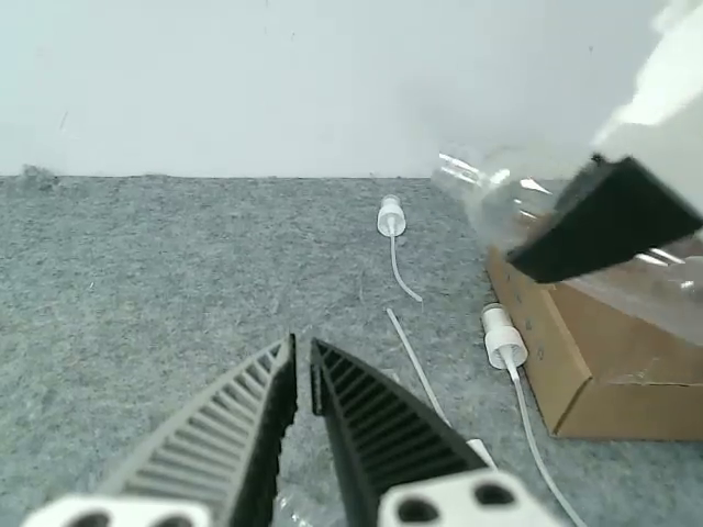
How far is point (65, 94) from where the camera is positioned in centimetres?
42.7

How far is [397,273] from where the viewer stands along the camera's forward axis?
385mm

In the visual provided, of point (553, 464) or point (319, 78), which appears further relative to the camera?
point (319, 78)

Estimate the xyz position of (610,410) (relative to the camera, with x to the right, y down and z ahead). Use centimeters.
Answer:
(13.5, 7.5, 25.8)

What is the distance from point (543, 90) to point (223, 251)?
332 millimetres

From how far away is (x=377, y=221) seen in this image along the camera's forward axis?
44.5 centimetres

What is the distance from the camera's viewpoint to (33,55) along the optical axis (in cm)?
40.4

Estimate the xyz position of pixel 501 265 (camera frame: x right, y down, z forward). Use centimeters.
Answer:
(11.1, -0.1, 36.4)

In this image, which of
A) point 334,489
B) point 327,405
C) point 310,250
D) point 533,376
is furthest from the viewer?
point 310,250

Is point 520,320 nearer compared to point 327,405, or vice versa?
point 327,405

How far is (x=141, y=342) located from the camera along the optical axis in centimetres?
31.5

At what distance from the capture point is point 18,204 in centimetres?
42.6

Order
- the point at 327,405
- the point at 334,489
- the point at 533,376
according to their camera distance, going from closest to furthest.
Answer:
1. the point at 327,405
2. the point at 334,489
3. the point at 533,376

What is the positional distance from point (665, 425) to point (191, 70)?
0.427 metres

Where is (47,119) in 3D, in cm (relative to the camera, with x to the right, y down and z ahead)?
(-26.6, -13.0, 43.8)

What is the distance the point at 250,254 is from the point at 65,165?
0.715 ft

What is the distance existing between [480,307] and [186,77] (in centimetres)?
31.3

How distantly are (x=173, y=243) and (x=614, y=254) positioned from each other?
34.0cm

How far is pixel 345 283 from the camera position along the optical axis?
1.225 ft

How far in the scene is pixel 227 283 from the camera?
36.5cm

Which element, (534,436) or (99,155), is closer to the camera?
(534,436)

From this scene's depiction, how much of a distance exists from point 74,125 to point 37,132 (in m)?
0.033

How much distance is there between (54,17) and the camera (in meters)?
0.389
